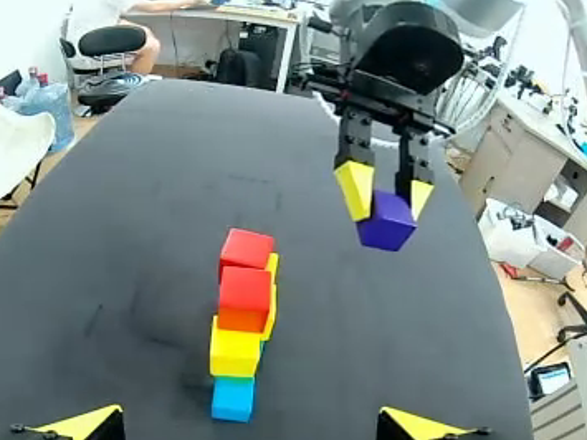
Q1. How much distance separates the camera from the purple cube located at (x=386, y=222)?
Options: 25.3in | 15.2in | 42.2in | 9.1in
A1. 9.1in

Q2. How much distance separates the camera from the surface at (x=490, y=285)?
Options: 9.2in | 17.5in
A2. 17.5in

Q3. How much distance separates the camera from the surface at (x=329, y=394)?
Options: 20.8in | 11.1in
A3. 11.1in

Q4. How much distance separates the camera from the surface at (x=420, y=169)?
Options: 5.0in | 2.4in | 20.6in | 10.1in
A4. 10.1in

